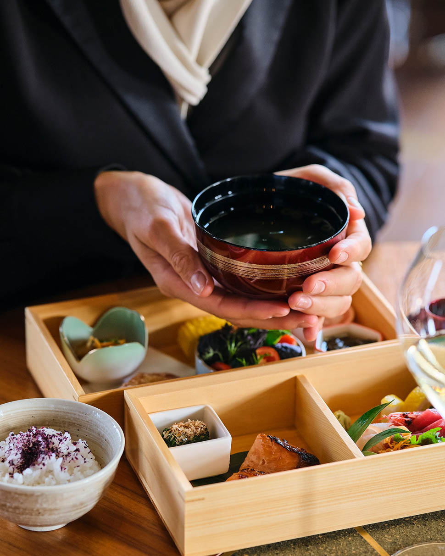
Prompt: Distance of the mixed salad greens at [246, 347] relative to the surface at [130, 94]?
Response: 276 millimetres

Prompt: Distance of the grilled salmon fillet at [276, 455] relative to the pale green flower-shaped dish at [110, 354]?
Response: 168 millimetres

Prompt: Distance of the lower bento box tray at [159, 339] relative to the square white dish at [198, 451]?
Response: 195 millimetres

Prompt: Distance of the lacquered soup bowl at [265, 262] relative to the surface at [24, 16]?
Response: 363 millimetres

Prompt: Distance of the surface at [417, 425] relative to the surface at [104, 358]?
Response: 242 millimetres

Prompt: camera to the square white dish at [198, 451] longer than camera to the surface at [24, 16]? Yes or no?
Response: no

